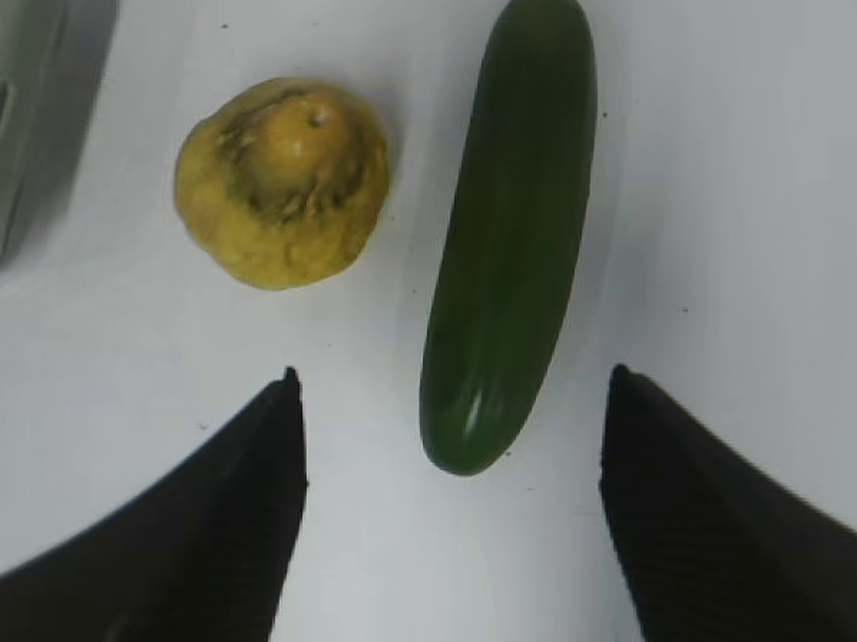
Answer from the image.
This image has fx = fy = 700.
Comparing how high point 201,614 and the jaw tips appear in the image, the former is lower.
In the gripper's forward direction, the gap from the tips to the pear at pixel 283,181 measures 98 millimetres.
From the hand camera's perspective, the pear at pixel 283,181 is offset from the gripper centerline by 13 millimetres up.
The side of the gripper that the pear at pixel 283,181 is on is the left.
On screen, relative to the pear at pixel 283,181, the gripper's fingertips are lower.
